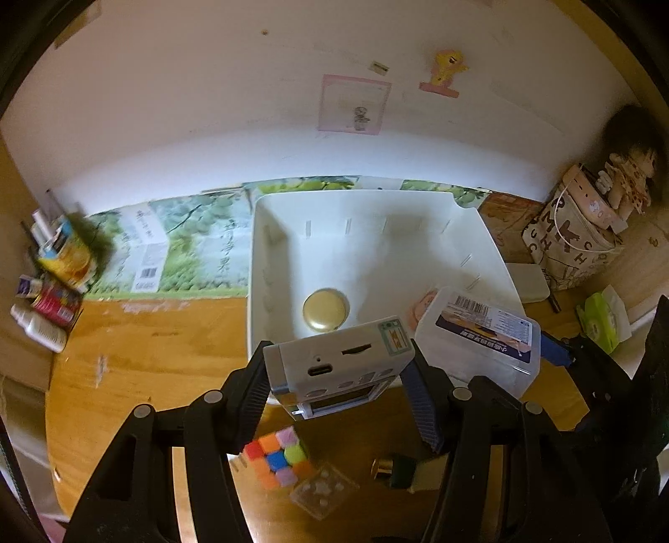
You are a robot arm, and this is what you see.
Query: Check if the point at (x=212, y=371) is closer to camera than the point at (x=378, y=366). (Y/N)
Result: N
Query: farther from camera: the point at (x=419, y=380) or the point at (x=170, y=319)?
Result: The point at (x=170, y=319)
Query: Please compare the point at (x=118, y=229) and the point at (x=216, y=92) and say which is nearer to the camera.
Result: The point at (x=216, y=92)
Query: Give the depth of the point at (x=177, y=321) relative to the camera. (Unit: mm)
Result: 304 mm
Query: how far is the point at (x=419, y=380) from the point at (x=212, y=371) in real life
(Unit: mm)
Result: 274 mm
